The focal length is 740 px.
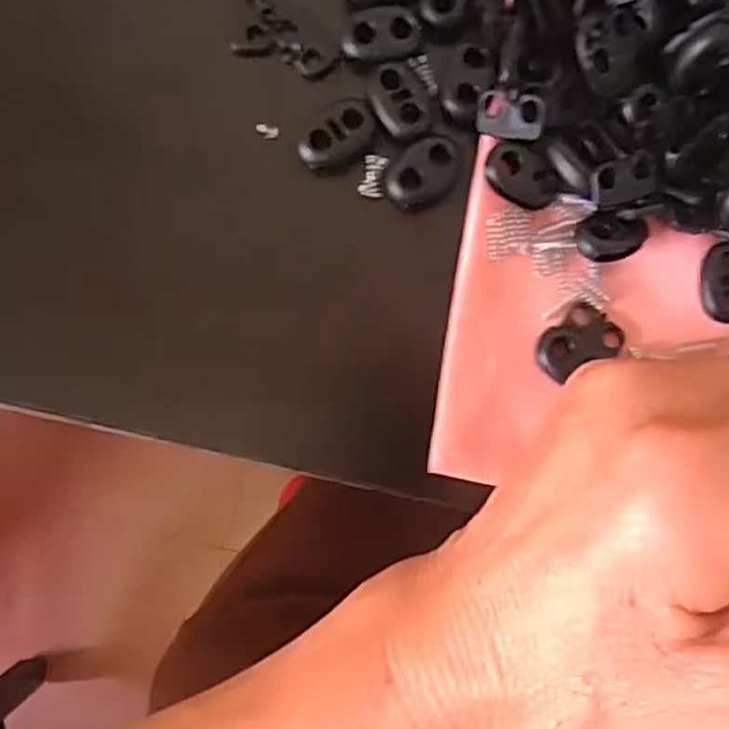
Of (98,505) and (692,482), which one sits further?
(98,505)

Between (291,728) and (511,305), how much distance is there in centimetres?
11.9

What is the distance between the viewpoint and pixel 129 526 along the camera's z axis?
104.8 centimetres

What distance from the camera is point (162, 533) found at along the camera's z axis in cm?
106.7

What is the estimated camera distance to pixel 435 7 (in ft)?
0.661

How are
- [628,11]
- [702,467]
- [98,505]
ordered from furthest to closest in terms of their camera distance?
[98,505] > [628,11] > [702,467]

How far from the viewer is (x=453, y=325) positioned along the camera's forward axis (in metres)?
0.197

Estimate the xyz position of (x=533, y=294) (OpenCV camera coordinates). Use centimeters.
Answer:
(4.7, -1.9, 20.0)

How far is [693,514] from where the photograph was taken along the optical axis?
0.114m

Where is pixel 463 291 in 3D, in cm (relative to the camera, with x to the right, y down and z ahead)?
(2.7, -2.0, 19.8)

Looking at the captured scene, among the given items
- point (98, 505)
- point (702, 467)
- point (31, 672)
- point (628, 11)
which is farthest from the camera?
point (98, 505)

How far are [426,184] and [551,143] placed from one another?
0.114ft

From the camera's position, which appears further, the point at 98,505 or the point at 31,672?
the point at 98,505

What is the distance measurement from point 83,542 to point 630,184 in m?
0.983

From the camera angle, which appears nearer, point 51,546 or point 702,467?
point 702,467

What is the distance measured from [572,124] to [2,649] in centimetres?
99.9

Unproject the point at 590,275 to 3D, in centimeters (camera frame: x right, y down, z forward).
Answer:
(6.2, -2.4, 19.9)

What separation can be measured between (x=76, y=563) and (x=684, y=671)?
3.345ft

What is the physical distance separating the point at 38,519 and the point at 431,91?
0.936 metres

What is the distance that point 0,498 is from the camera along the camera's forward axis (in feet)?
3.125

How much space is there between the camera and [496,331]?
0.199 m

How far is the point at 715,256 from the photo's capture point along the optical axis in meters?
0.193

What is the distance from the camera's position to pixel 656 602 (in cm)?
11.6
